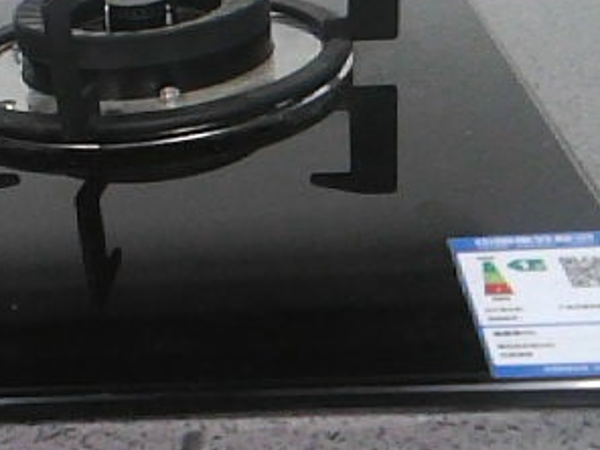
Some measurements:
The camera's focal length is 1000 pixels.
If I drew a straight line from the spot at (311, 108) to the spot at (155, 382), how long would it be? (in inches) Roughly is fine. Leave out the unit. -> 7
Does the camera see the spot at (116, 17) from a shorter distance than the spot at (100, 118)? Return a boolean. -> false
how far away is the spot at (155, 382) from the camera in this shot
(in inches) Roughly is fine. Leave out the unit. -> 9
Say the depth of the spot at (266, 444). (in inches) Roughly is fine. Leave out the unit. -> 9
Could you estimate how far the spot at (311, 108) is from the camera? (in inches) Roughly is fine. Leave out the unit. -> 15
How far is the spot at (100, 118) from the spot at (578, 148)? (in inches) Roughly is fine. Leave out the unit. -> 7
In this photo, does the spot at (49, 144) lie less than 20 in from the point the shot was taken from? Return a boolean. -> true
